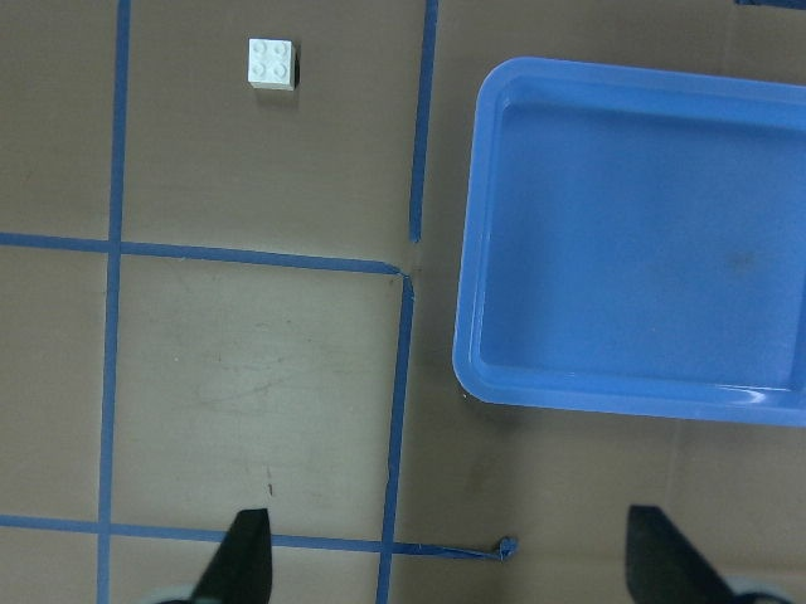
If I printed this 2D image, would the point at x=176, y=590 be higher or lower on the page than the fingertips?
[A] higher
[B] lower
B
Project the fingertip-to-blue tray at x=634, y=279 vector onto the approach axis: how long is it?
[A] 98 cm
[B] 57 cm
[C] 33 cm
C
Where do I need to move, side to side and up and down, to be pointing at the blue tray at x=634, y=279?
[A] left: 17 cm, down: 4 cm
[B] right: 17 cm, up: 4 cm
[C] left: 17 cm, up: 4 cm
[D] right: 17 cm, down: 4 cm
B
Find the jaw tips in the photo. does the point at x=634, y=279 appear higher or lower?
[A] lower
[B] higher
B
